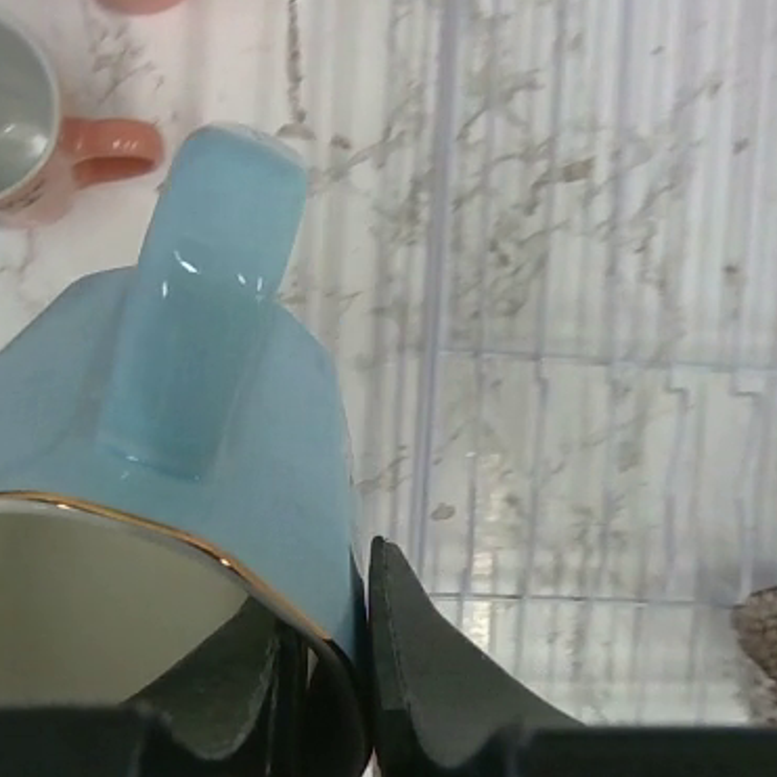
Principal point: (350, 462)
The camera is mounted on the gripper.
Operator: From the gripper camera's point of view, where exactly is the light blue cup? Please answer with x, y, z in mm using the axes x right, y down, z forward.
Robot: (-28, 2, 106)
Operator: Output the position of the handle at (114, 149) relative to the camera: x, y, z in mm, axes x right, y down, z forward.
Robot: (-84, -111, 290)
